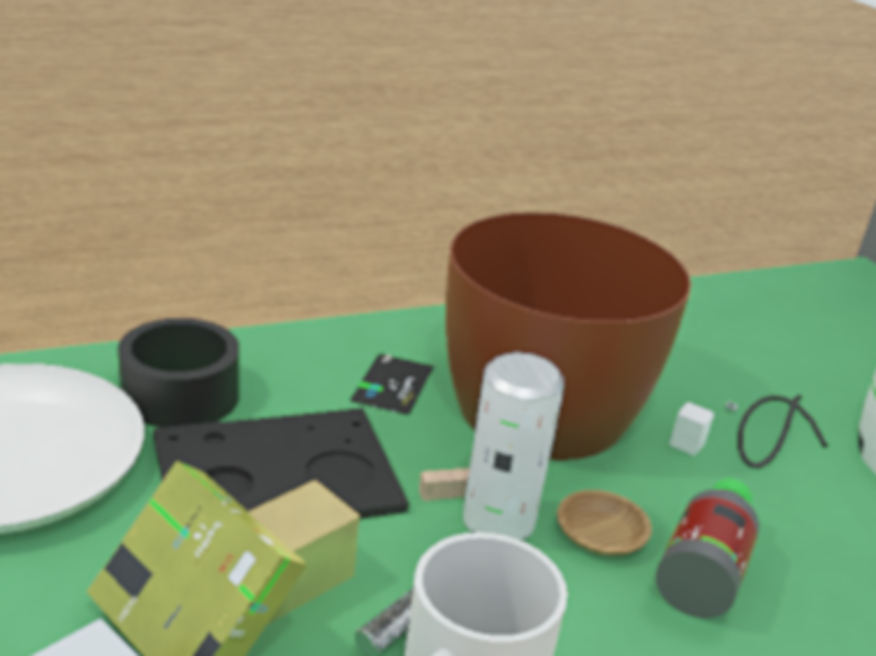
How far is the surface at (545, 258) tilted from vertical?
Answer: ~4°
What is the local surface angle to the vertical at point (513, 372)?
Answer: ~89°
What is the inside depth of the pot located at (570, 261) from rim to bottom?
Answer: ~0.141 m
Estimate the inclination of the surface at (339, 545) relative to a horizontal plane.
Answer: ~90°
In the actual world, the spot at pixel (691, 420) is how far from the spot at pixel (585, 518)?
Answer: ~0.145 m
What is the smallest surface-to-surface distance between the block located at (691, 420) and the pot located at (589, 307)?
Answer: ~0.028 m
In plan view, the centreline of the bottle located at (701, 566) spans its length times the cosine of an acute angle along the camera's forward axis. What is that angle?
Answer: ~23°
